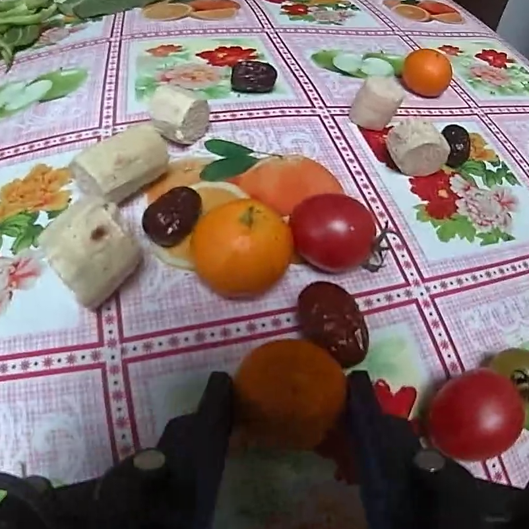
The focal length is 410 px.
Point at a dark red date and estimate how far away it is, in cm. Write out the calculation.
Location: (333, 323)
Endpoints: (299, 294), (368, 347)
Apparent size = √((368 - 299)² + (347 - 294)²) = 87 px
Physical size ≈ 2.9 cm
Depth = focal length × physical size / apparent size = 410 × 2.9 / 87 = 13.7 cm
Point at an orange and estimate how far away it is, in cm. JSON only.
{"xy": [290, 392], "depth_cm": 10.5}
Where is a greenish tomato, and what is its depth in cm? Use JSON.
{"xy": [523, 374], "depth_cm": 12.4}
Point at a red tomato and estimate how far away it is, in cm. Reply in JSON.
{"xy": [477, 413], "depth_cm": 11.0}
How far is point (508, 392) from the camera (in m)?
0.112
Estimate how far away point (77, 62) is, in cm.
22.6
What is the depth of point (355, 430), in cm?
9.9
